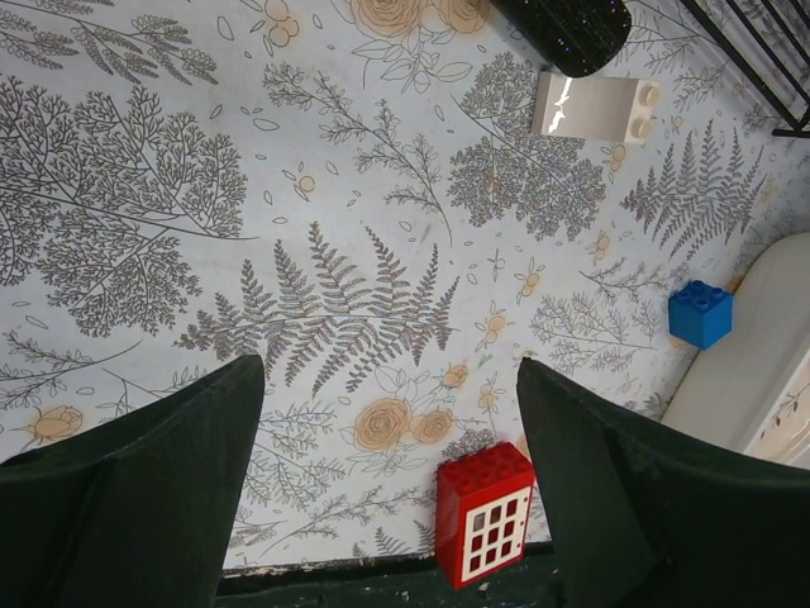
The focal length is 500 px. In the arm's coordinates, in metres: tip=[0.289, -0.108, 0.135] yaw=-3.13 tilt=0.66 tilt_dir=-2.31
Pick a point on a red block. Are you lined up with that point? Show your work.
Red block: pixel (485, 488)
Where the gripper would land if lowered straight down: (282, 260)
Error right in the picture ≈ 0.117 m
Error up in the picture ≈ -0.172 m
Picture right, in the arm's axes = (cos(yaw), sin(yaw)) = (cos(-3.13), sin(-3.13)) = (-1.000, -0.012)
Picture up, in the arm's axes = (-sin(yaw), cos(yaw)) = (0.012, -1.000)
Move = error right * picture right + error up * picture up = 0.117 * (-1.000, -0.012) + (-0.172) * (0.012, -1.000) = (-0.119, 0.171) m
Target = tip + move = (0.289, -0.108) + (-0.119, 0.171) = (0.170, 0.063) m
Distance to move = sqrt((-0.119)^2 + 0.171^2) = 0.208 m
Lined up (within 0.02 m)? 0.208 >= 0.02, so no
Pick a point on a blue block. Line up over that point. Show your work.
Blue block: pixel (701, 309)
Where the gripper would land if lowered straight down: (282, 260)
Error right in the picture ≈ 0.307 m
Error up in the picture ≈ -0.076 m
Picture right, in the arm's axes = (cos(yaw), sin(yaw)) = (cos(-3.13), sin(-3.13)) = (-1.000, -0.012)
Picture up, in the arm's axes = (-sin(yaw), cos(yaw)) = (0.012, -1.000)
Move = error right * picture right + error up * picture up = 0.307 * (-1.000, -0.012) + (-0.076) * (0.012, -1.000) = (-0.308, 0.072) m
Target = tip + move = (0.289, -0.108) + (-0.308, 0.072) = (-0.019, -0.036) m
Distance to move = sqrt((-0.308)^2 + 0.072^2) = 0.316 m
Lined up to begin with (within 0.02 m)? 0.316 >= 0.02, so no
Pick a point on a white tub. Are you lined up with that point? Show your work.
White tub: pixel (741, 399)
Where the gripper would land if lowered straight down: (282, 260)
Error right in the picture ≈ 0.341 m
Error up in the picture ≈ -0.149 m
Picture right, in the arm's axes = (cos(yaw), sin(yaw)) = (cos(-3.13), sin(-3.13)) = (-1.000, -0.012)
Picture up, in the arm's axes = (-sin(yaw), cos(yaw)) = (0.012, -1.000)
Move = error right * picture right + error up * picture up = 0.341 * (-1.000, -0.012) + (-0.149) * (0.012, -1.000) = (-0.343, 0.145) m
Target = tip + move = (0.289, -0.108) + (-0.343, 0.145) = (-0.054, 0.037) m
Distance to move = sqrt((-0.343)^2 + 0.145^2) = 0.372 m
Lined up (within 0.02 m)? 0.372 >= 0.02, so no
